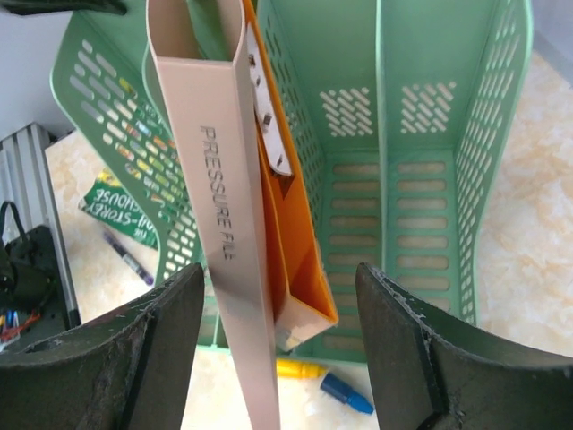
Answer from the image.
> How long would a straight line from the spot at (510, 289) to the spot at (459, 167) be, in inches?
5.6 in.
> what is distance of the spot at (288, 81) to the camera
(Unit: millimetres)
363 mm.
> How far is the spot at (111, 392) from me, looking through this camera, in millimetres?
69 mm.
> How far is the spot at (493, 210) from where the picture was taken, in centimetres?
44.0 cm.
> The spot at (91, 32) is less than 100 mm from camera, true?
Nope.
